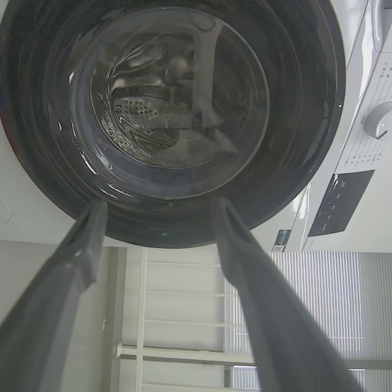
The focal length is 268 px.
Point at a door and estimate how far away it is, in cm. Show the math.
Pixel: (41, 136)
Opposite edges: (3, 123), (339, 123)
Size in pixels = 339 - 3 = 336 px
True size ≈ 49.7 cm
Depth = focal length * true size / size in pixels = 268 * 49.7 / 336 = 39.6 cm
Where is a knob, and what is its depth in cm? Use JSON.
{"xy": [384, 119], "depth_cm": 39.9}
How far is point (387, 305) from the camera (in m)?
1.636
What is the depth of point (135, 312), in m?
2.058
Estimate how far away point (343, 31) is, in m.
0.338
